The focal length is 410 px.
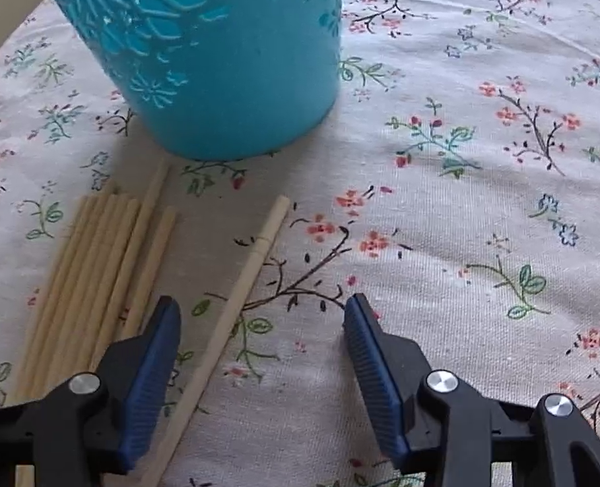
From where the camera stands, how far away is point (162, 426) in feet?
0.384

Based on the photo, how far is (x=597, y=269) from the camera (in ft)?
0.403

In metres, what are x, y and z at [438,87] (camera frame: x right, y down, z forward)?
(0.067, -0.072, 0.173)

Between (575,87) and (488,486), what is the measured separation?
0.199 m

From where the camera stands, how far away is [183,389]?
0.123 m

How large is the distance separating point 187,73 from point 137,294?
8.0 centimetres

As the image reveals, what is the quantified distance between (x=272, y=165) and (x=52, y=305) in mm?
107

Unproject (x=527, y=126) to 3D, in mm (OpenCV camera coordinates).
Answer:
(104, -50, 157)

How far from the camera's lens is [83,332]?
13.3 centimetres

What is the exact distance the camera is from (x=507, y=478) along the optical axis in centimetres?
9.6

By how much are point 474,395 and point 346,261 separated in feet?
0.232

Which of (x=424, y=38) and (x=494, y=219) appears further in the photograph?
(x=424, y=38)

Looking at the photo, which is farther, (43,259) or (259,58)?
(43,259)

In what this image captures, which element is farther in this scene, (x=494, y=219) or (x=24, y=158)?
(x=24, y=158)

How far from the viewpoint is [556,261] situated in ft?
0.418

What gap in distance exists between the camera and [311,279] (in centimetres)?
13.7

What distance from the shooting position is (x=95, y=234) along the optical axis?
153 mm
